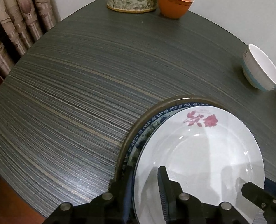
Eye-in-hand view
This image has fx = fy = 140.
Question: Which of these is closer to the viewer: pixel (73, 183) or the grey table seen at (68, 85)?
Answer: Going with pixel (73, 183).

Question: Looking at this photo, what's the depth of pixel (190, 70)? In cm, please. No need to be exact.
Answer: It's about 21 centimeters away.

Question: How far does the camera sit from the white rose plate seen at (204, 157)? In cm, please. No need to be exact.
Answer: Approximately 14 centimeters.

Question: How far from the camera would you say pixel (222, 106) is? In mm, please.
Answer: Pixel (222, 106) sits about 180 millimeters away.

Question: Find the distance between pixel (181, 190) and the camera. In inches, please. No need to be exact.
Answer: The depth is 3 inches.

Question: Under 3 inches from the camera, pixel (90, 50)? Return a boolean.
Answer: false

